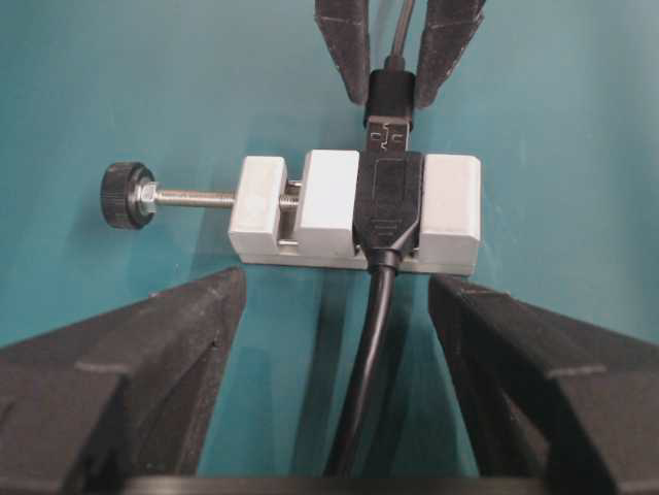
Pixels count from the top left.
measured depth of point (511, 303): 130 millimetres
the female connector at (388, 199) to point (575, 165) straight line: 65 millimetres
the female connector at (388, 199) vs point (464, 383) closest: point (464, 383)
